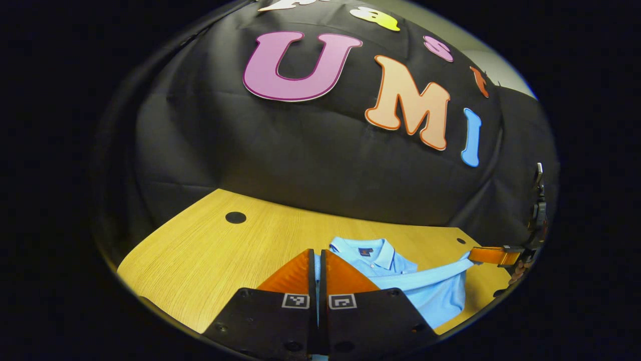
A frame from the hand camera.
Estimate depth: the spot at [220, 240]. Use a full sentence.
Looking through the camera, the spot at [220, 240] is about 0.254 meters away.

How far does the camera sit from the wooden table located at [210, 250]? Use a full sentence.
Seen from the camera, the wooden table located at [210, 250] lies at a depth of 0.218 meters.

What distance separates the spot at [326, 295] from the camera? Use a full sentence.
From the lens, the spot at [326, 295] is about 0.074 meters away.

